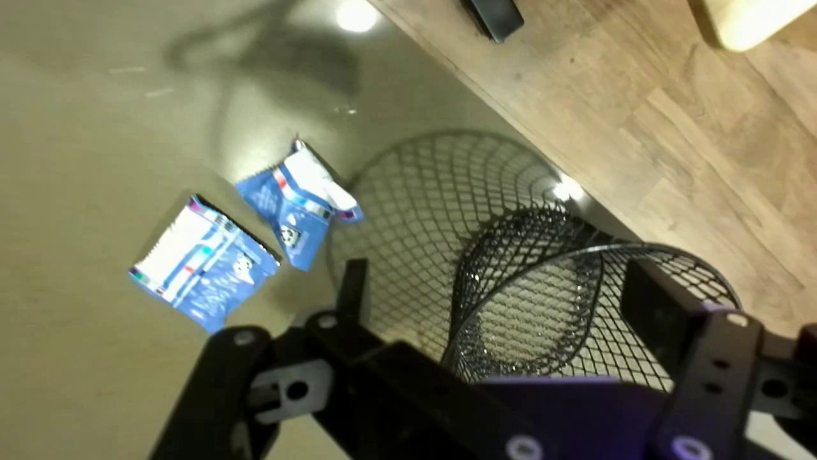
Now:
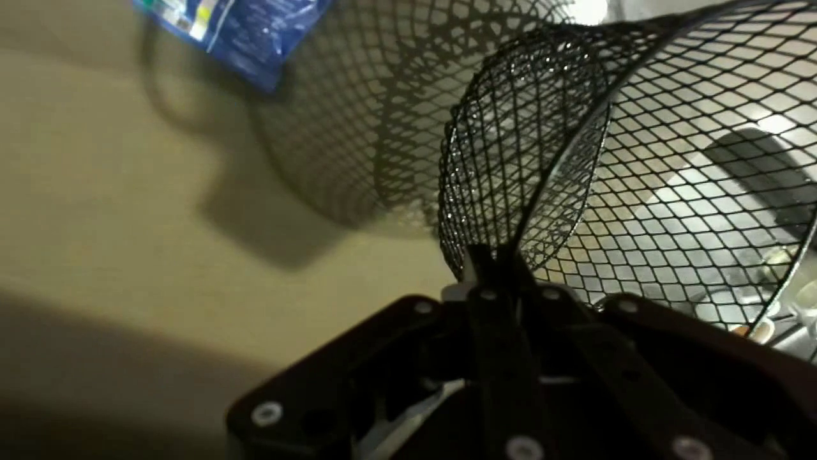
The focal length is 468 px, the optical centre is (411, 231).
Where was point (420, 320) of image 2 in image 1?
on the gripper
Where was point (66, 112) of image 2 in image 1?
[67, 337]
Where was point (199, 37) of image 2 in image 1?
[169, 299]
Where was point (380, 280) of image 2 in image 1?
out of view
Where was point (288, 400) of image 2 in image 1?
on the gripper
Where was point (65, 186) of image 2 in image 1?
[52, 387]
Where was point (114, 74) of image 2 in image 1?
[107, 315]
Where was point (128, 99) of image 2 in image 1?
[114, 331]
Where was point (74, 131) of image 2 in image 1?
[69, 350]
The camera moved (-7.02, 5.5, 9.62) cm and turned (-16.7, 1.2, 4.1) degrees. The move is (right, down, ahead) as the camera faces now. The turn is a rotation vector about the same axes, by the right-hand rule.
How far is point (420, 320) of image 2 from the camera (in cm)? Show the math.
In image 1: it moves with the camera, so can't triangulate
Depth ≈ 11.5 cm
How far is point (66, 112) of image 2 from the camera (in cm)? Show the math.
In image 1: (67, 337)
Lens distortion: small
Corrected for the turn = (67, 337) rotated by (16.7, -1.2, -4.1) degrees = (66, 224)
Shift in y = 224 - 112 = 112 px
Pixels from centre = 224 - 231 = -7 px
Depth = (focal length * move down - pixels from centre * move ahead) / shift = (468 * 5.5 - (-7) * 9.62) / 112 = (2574 - (-67.34)) / 112 = 2641.34 / 112 = 23.6 cm
